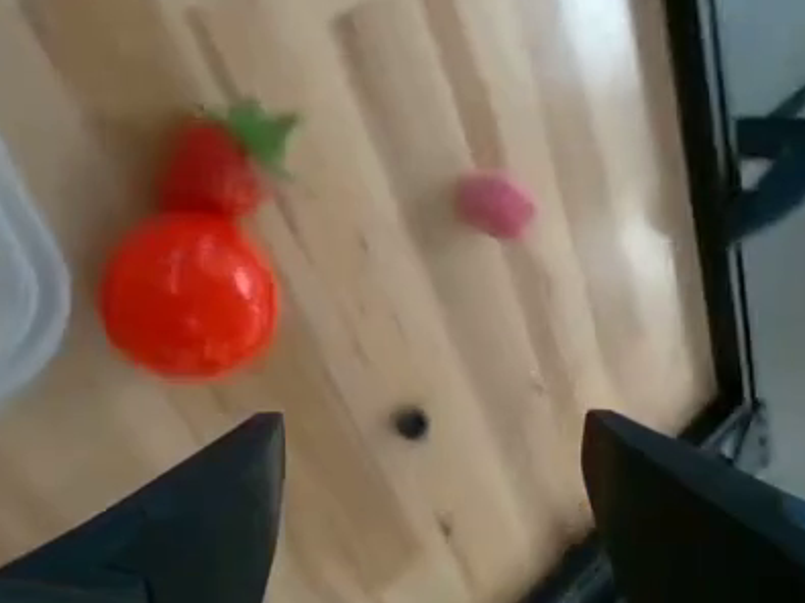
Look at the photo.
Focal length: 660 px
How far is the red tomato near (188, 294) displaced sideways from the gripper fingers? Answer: Left by 6.7 cm.
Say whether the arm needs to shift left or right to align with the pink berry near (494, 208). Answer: Right.
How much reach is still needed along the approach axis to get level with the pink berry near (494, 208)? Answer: 18.5 cm.
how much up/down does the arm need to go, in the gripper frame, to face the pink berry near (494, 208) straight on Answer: Up by 0.4 cm.
